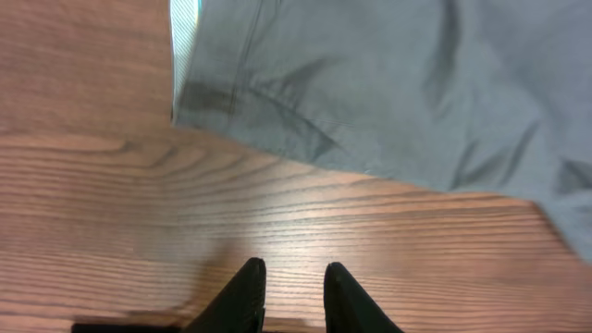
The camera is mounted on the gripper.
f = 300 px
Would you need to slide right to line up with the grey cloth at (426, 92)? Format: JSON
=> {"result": true}
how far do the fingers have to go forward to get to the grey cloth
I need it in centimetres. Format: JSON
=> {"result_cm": 19.5}
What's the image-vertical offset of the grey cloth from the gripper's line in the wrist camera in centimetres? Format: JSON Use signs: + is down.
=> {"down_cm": -1.5}
